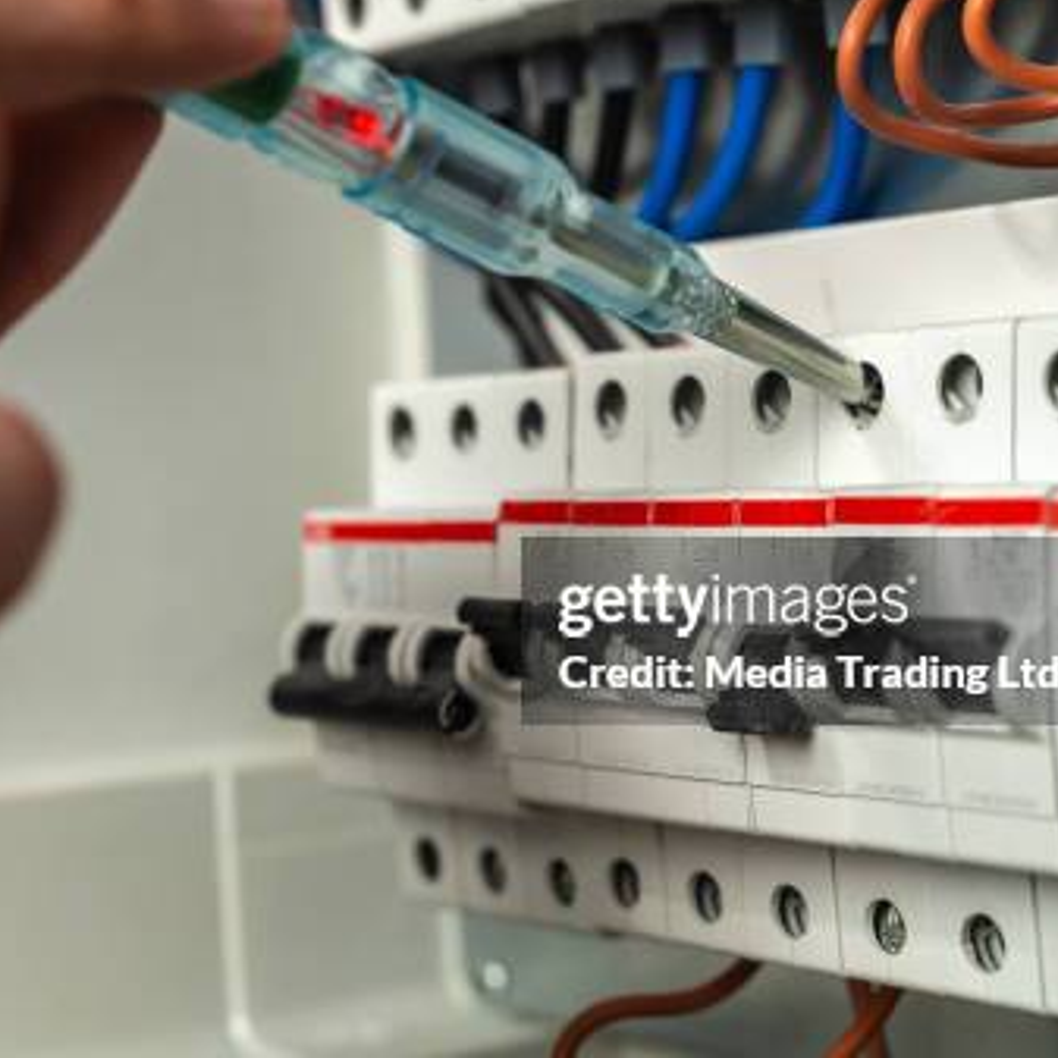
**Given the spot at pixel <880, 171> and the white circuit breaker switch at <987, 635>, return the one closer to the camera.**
white circuit breaker switch at <987, 635>

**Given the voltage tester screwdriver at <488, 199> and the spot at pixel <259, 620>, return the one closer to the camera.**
voltage tester screwdriver at <488, 199>

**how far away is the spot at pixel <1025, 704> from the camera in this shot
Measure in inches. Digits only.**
15.1

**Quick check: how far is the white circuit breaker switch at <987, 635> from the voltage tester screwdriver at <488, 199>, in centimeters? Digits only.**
7.8

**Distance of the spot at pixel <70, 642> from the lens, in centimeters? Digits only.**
52.5

